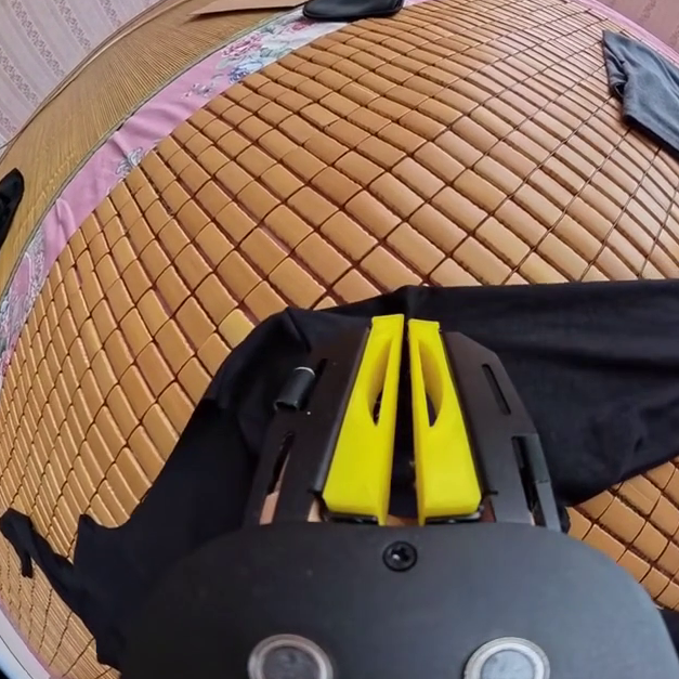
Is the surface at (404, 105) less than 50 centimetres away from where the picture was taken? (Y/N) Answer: Y
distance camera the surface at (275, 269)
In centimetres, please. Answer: 22 centimetres
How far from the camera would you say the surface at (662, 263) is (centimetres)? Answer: 15 centimetres
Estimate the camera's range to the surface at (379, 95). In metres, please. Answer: 0.24 metres
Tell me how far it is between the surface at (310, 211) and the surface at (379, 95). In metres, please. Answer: 0.15 metres
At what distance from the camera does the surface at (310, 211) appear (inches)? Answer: 9 inches
